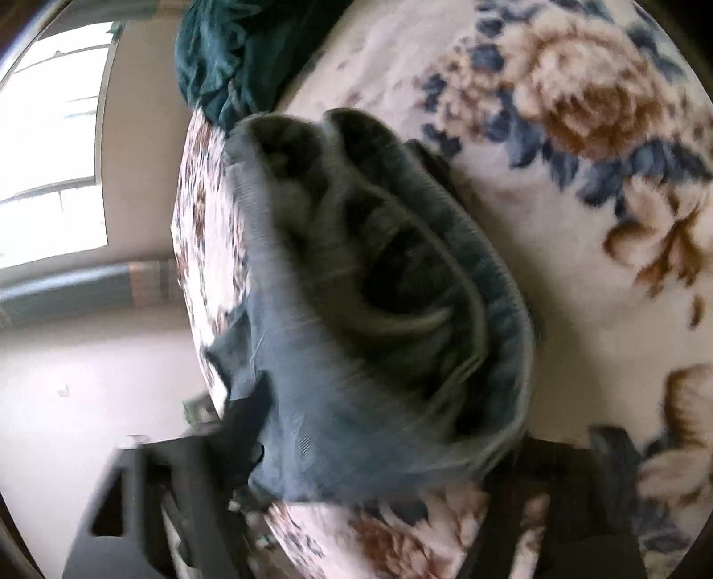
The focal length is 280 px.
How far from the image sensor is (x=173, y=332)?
1.755 metres

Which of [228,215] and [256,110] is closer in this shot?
[256,110]

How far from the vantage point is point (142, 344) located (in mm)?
1549

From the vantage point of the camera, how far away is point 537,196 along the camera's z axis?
10.9 centimetres

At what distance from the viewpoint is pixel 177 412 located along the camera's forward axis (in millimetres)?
1479

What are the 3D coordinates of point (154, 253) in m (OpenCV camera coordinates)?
(-1.269, -0.308, 1.366)

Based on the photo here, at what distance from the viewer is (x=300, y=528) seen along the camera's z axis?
37.9 cm

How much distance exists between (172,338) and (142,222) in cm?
94.6

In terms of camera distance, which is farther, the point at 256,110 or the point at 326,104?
the point at 256,110

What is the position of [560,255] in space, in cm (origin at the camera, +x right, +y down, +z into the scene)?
(10.1, -2.3, 10.6)

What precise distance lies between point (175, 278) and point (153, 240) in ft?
1.109

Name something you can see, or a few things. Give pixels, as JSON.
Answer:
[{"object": "open waistband", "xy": [379, 290]}, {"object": "bright window", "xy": [49, 147]}]

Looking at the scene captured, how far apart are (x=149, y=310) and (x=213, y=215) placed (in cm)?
153.3

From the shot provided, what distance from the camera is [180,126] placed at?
2.823 ft

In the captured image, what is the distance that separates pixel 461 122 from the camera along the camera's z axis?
0.434 ft

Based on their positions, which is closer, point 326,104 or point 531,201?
point 531,201

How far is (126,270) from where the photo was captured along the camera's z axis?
4.304 ft

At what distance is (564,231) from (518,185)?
0.113 feet
